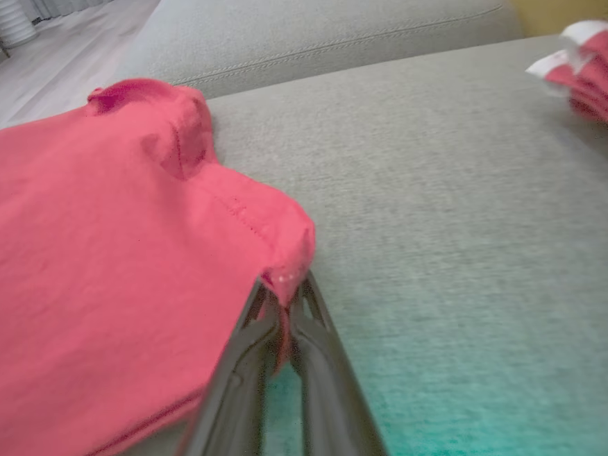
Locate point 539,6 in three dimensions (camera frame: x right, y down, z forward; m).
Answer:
(0.285, -0.268, 0.434)

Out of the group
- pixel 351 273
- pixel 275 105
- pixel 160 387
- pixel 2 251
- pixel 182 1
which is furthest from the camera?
pixel 182 1

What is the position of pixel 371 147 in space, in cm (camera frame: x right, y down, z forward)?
(3.2, -3.8, 16.9)

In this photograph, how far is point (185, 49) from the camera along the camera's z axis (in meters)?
0.44

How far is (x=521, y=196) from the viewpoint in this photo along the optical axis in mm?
133

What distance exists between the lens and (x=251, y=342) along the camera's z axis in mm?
77

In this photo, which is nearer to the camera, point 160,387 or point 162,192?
point 160,387

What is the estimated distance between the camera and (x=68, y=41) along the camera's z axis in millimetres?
2173

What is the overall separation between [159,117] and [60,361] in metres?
0.14

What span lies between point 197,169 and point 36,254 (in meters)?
0.08

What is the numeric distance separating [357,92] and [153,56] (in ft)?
1.14

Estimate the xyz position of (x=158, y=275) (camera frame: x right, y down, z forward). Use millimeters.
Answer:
(-54, 18, 123)

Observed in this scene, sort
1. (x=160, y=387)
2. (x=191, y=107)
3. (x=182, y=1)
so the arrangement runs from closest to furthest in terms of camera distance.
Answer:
1. (x=160, y=387)
2. (x=191, y=107)
3. (x=182, y=1)

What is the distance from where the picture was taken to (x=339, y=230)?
0.13 meters

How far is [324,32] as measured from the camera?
0.42 m

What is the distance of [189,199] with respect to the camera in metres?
0.15

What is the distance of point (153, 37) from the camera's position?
0.48 m

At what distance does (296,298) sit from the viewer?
9.4 centimetres

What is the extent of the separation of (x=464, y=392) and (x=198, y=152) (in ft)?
0.52

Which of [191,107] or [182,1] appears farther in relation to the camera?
[182,1]

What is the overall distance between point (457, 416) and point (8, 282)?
6.62 inches

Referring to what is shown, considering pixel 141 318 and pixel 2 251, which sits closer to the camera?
pixel 141 318

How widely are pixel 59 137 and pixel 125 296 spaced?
0.16 metres
